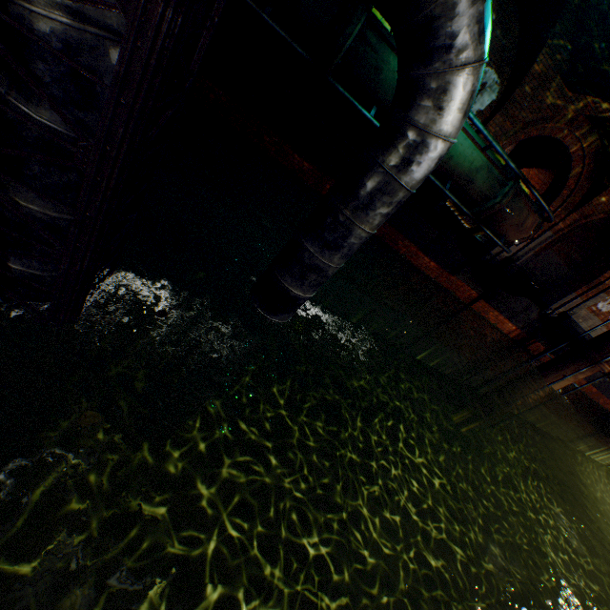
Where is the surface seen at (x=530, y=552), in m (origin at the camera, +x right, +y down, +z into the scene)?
(8.21, 9.01, 11.11)

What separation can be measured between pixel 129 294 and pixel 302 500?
6135mm

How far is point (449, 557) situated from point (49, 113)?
12.0m

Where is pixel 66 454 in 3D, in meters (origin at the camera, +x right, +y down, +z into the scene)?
(-3.65, 2.28, 4.67)

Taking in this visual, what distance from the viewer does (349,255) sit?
3172 millimetres

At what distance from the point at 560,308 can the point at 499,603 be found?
1181 cm

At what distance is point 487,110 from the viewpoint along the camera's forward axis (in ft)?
29.3

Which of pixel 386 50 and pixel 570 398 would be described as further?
pixel 570 398

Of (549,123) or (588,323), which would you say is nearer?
(549,123)

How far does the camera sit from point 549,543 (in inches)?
488

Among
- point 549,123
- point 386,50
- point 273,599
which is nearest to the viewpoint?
point 386,50

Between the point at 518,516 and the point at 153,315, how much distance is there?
50.0 ft

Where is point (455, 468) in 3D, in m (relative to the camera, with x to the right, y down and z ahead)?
(5.69, 6.20, 11.57)

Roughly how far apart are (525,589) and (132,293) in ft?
47.3

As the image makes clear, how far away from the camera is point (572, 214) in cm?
1084

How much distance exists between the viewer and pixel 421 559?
7914 mm

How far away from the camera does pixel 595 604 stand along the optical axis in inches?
448

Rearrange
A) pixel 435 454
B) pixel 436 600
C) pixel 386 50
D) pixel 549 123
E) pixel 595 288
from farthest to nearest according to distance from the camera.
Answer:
pixel 595 288 → pixel 435 454 → pixel 549 123 → pixel 436 600 → pixel 386 50

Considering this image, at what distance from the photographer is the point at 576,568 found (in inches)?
490

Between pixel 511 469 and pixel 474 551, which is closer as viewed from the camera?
pixel 474 551

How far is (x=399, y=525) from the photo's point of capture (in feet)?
27.1

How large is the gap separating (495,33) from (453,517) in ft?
45.0

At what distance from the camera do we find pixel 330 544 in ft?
21.6
